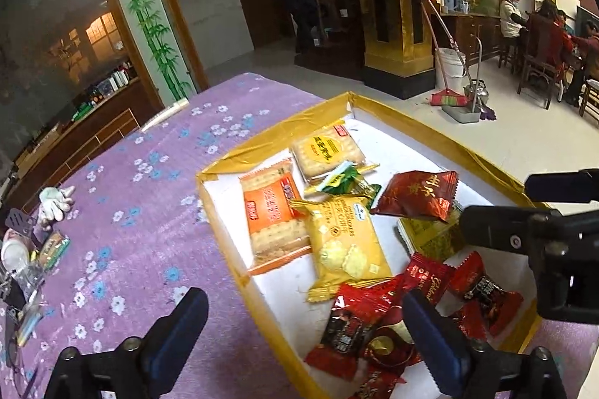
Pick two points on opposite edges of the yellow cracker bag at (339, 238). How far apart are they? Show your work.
Physical size ~ 6.5 cm
Endpoints: (332, 197), (348, 281)
Size in the image = sqrt((348 - 332)**2 + (281 - 197)**2) = 86 px
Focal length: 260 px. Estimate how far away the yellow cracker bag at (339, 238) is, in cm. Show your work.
Distance from the camera = focal length * physical size / size in the image = 260 * 6.5 / 86 = 19.7 cm
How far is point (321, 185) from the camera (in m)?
0.225
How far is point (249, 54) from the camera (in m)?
3.842
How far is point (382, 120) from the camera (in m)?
0.294
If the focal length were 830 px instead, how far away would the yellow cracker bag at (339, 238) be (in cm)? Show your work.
Distance from the camera = focal length * physical size / size in the image = 830 * 6.5 / 86 = 62.7 cm
